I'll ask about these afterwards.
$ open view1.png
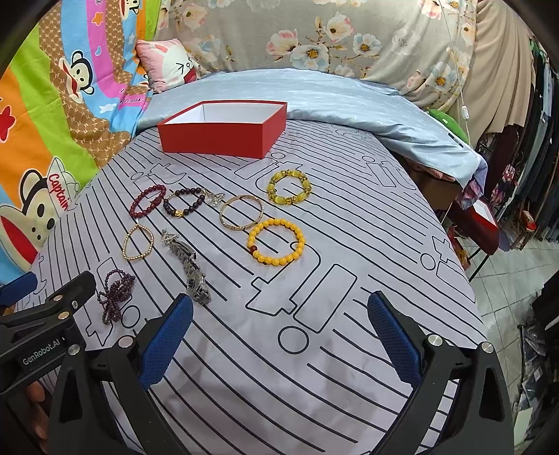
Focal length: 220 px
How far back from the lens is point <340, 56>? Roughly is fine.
About 0.89 m.
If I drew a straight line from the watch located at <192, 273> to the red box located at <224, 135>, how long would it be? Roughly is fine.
Best guess: 0.25 m.
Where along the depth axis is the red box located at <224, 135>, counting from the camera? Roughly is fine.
About 0.34 m from the camera.
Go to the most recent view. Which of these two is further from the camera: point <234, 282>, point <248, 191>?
Point <248, 191> is the more distant one.
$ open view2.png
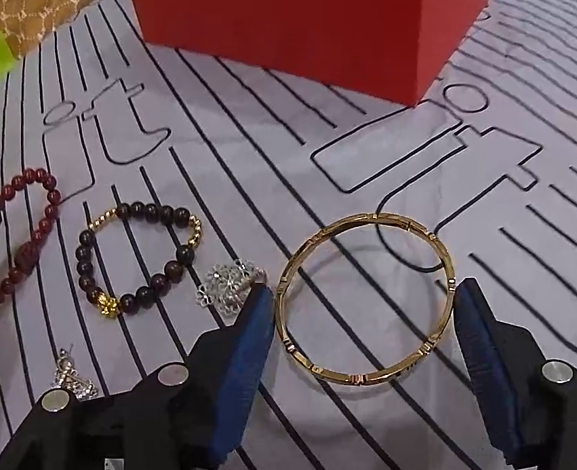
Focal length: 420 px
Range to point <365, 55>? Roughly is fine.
Point <365, 55> sits about 0.20 m away.
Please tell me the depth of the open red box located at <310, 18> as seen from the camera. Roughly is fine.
The open red box located at <310, 18> sits about 0.20 m away.
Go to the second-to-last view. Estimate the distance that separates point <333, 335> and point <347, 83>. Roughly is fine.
Straight line: 1.21 m.
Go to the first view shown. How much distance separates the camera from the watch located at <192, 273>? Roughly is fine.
0.20 m, roughly.
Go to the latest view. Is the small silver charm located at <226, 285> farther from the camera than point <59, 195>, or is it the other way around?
Point <59, 195>, it's more distant.
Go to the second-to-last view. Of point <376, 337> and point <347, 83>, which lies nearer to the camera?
That would be point <376, 337>.
